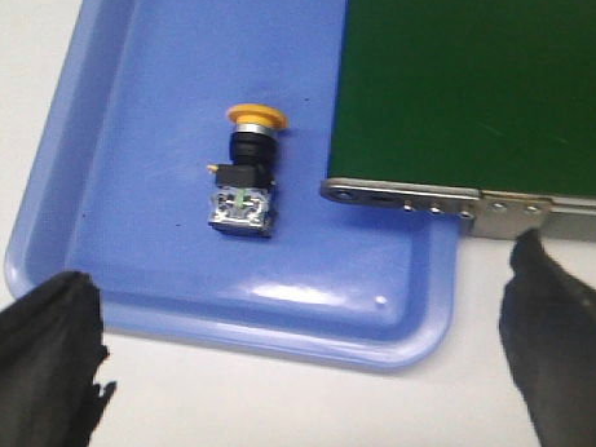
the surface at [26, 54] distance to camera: 0.464 m
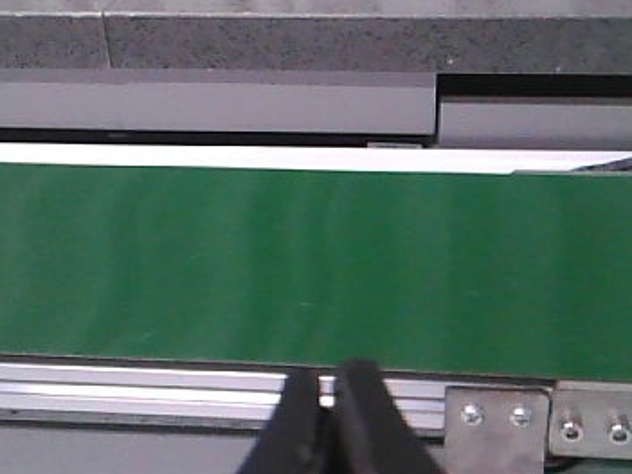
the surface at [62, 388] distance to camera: 0.310 m
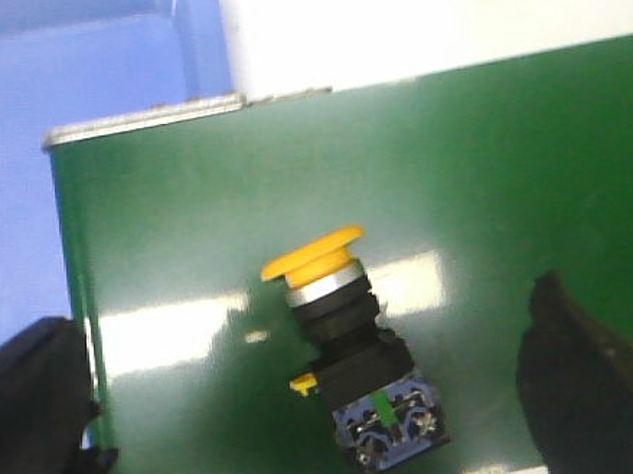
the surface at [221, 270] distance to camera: 0.261 m
